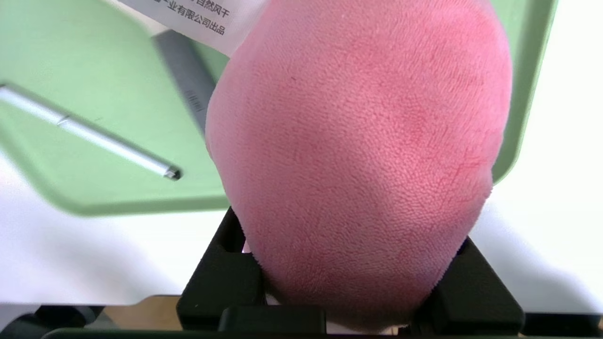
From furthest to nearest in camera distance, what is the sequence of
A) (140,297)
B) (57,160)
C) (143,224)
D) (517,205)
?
(140,297) → (143,224) → (57,160) → (517,205)

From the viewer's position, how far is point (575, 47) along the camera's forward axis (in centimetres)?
16.4

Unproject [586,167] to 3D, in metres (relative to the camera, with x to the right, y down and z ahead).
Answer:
(0.188, -0.003, 0.201)

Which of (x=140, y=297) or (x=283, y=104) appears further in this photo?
(x=140, y=297)

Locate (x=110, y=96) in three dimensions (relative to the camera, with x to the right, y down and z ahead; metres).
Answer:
(-0.138, -0.054, 0.216)

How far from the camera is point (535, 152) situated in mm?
200

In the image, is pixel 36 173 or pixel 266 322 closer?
pixel 266 322

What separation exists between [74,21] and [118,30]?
28 mm

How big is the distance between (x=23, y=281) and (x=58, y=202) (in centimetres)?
19.8

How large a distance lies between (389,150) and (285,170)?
0.02 m

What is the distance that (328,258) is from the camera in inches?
2.97

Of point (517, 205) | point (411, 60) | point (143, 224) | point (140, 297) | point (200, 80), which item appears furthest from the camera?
point (140, 297)

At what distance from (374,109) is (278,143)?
23mm

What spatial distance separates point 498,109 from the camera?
2.72 inches

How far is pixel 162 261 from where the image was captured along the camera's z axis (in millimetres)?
320

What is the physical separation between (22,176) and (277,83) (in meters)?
0.33

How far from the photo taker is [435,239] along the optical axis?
7.2 centimetres

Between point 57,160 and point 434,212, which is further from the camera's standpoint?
point 57,160

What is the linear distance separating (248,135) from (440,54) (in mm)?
47

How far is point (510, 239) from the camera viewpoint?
0.796 ft

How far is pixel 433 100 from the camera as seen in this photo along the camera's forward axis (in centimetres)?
6.7

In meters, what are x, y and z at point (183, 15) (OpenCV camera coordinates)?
(-0.069, -0.089, 0.174)

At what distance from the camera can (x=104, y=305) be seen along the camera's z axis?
1.279ft
